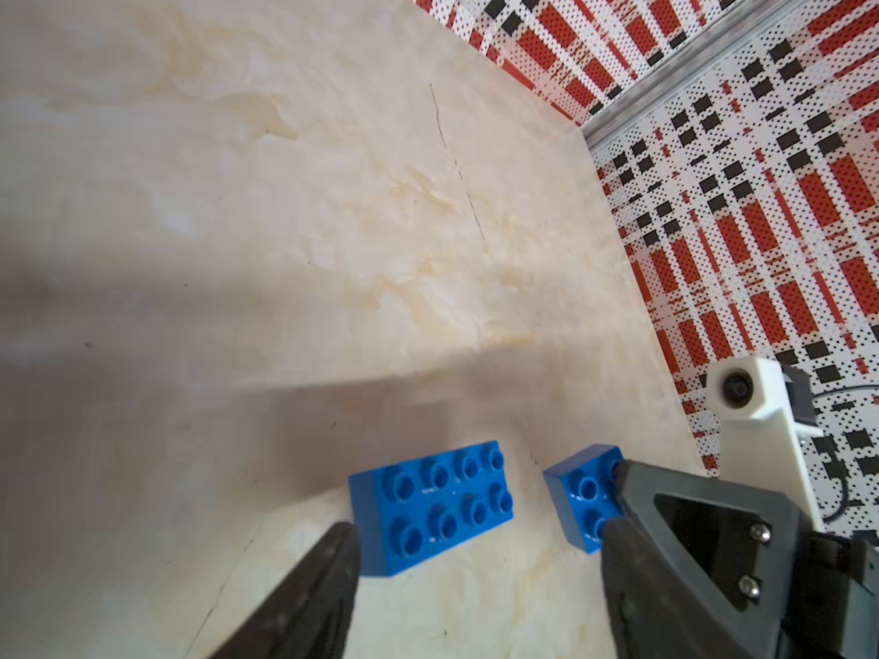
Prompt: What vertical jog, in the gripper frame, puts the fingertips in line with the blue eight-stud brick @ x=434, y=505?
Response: Down 3.5 centimeters.

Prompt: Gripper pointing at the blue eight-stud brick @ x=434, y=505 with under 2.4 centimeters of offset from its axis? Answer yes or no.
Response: No.

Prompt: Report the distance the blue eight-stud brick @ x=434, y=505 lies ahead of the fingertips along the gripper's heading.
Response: 3.7 centimeters.

